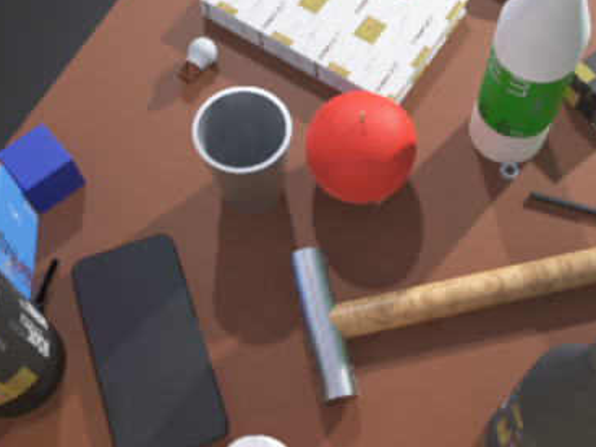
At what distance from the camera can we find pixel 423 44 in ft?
2.296

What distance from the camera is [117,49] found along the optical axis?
0.734 m

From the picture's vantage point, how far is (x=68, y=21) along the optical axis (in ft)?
5.022

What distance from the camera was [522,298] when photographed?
0.622 metres

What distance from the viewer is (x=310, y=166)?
0.634 metres

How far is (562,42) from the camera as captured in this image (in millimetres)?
541

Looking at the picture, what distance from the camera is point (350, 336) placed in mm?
610

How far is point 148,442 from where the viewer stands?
59.1 cm

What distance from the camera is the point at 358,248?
0.652 meters
